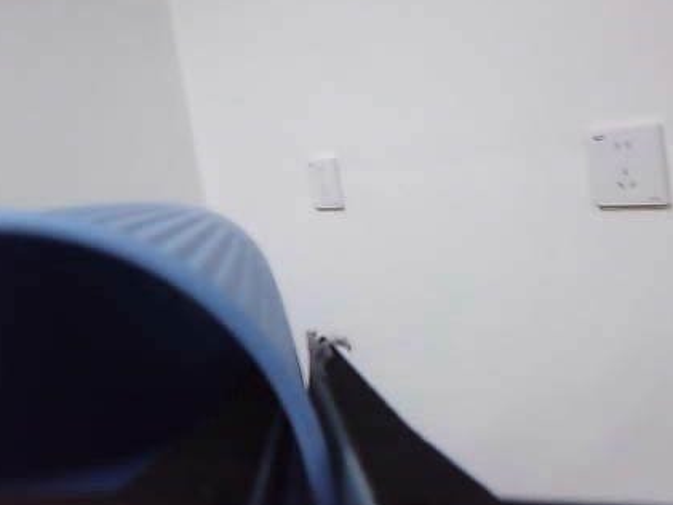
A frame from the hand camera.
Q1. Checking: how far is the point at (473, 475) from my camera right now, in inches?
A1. That's 42.5 inches.

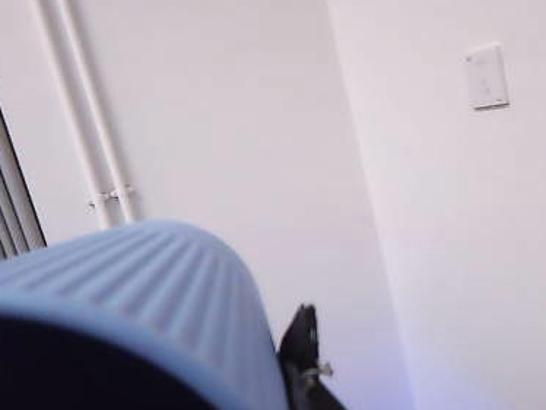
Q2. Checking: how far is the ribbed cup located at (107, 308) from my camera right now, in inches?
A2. That's 3.5 inches.

